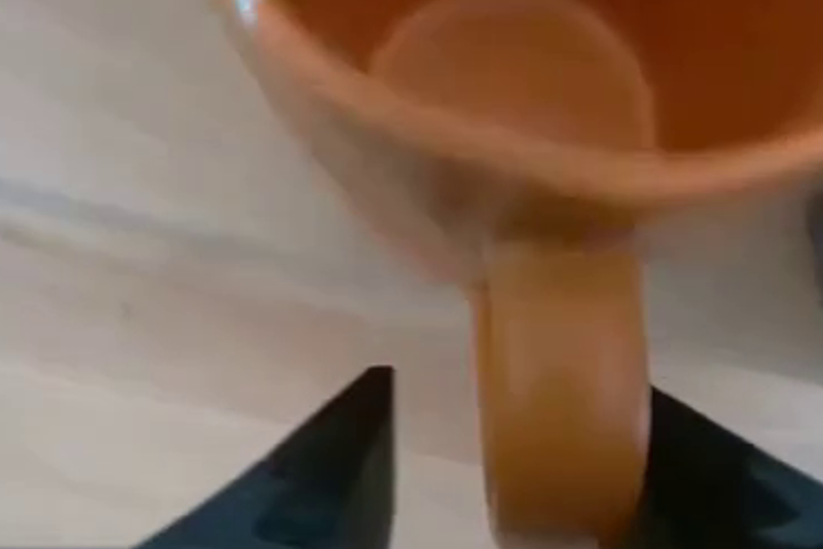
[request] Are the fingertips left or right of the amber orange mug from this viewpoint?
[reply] left
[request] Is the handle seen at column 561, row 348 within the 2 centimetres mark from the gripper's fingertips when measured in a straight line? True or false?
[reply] false
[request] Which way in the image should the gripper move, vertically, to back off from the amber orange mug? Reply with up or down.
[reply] down
